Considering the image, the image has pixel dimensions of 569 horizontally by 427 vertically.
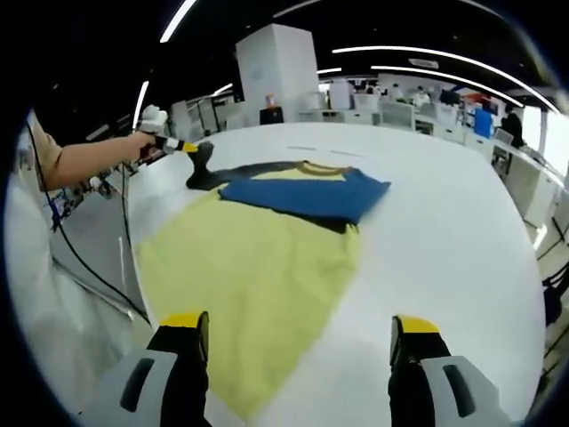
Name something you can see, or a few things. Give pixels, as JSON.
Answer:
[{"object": "black cable", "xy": [80, 260]}]

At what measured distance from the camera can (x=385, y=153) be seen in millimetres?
470

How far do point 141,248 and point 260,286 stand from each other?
26.9cm

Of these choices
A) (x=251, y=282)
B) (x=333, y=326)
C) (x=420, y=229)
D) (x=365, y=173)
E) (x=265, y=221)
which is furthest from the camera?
(x=365, y=173)

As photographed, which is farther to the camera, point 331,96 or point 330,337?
point 331,96

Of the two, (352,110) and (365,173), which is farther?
(352,110)

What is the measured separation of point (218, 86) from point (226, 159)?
5432mm

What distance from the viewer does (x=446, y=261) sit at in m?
0.16

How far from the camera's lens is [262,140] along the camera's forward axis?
79.6 centimetres

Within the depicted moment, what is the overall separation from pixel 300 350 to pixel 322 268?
8.7 centimetres

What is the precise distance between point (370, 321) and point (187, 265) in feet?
0.74

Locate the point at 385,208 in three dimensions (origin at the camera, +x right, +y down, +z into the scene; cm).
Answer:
(13.8, -2.7, 25.9)

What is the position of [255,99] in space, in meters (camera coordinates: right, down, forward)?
(-0.641, -2.175, 2.651)

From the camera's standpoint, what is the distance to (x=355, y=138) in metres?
0.64

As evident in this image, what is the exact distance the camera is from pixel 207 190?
0.42 m

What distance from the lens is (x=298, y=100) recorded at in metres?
2.48

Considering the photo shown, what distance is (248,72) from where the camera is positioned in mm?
2394

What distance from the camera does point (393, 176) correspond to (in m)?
0.34
